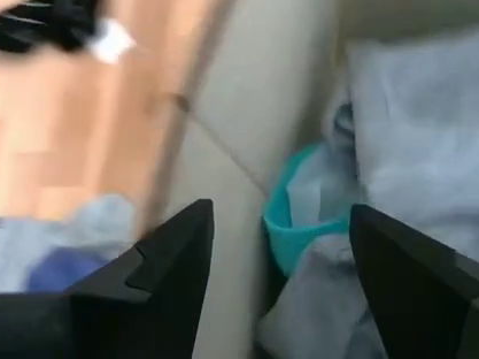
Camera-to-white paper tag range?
Roughly 378 millimeters
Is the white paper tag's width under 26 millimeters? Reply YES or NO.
NO
